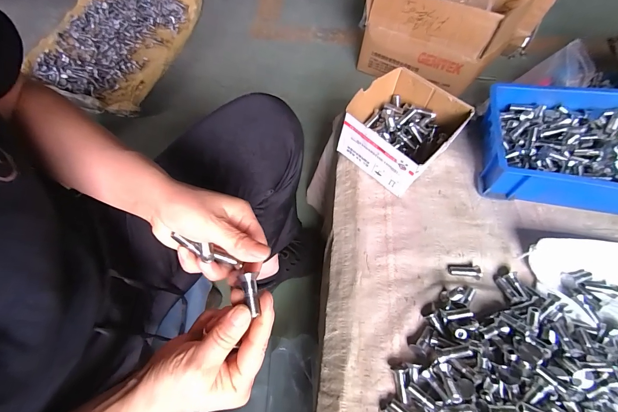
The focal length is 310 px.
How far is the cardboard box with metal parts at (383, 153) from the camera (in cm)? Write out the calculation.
Edge pixels: (431, 82), (362, 170)
Real size: about 17.3 cm
Size in the image = sqrt((431 - 362)^2 + (170 - 82)^2) = 112 px
Depth = focal length * real size / size in the image = 310 * 17.3 / 112 = 47.9 cm
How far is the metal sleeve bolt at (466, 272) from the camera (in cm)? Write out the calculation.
Edge pixels: (446, 267), (482, 273)
Real size: about 4.8 cm
Size in the image = sqrt((482 - 446)^2 + (273 - 267)^2) = 36 px
Depth = focal length * real size / size in the image = 310 * 4.8 / 36 = 41.3 cm
